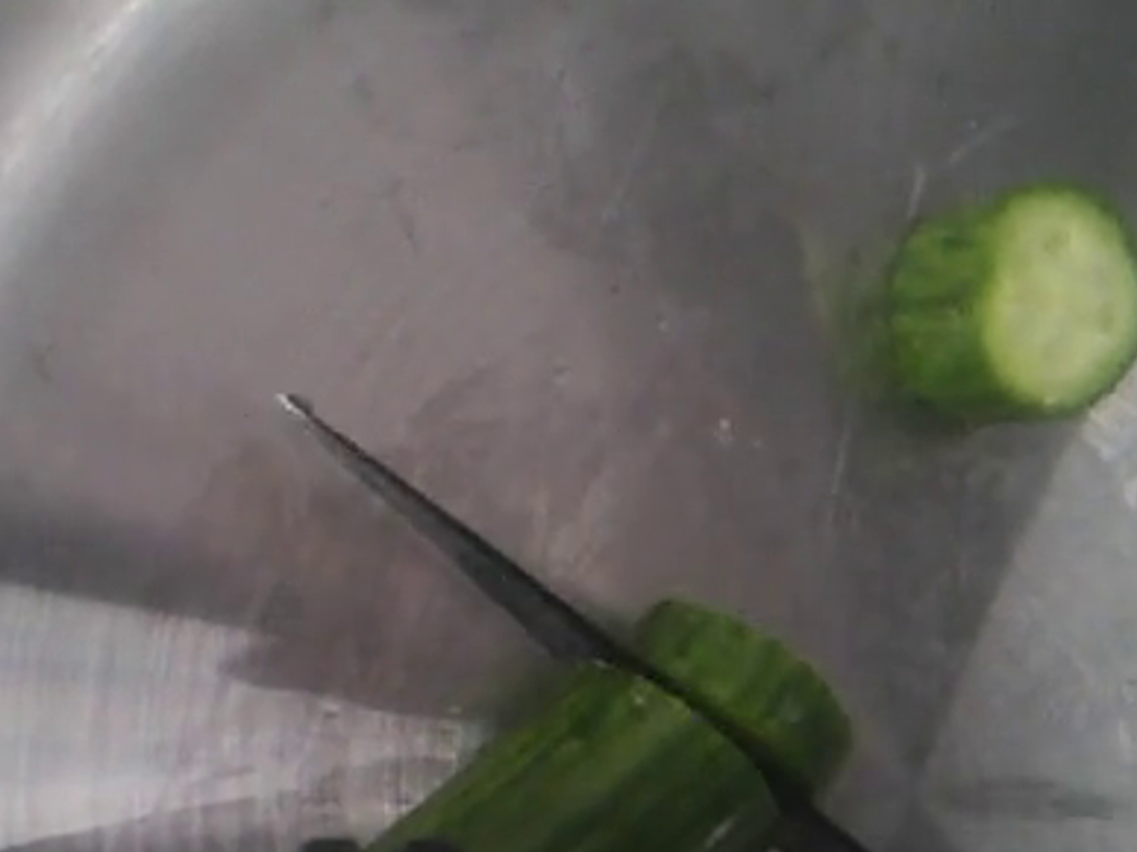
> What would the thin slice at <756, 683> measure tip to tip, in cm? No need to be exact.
2 cm
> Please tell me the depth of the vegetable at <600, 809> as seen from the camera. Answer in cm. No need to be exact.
13 cm
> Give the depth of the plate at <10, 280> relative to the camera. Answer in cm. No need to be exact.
15 cm
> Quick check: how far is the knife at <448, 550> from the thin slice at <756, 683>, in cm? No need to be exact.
4 cm
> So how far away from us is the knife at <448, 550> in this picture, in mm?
153 mm
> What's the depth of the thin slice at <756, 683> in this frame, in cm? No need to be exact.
13 cm
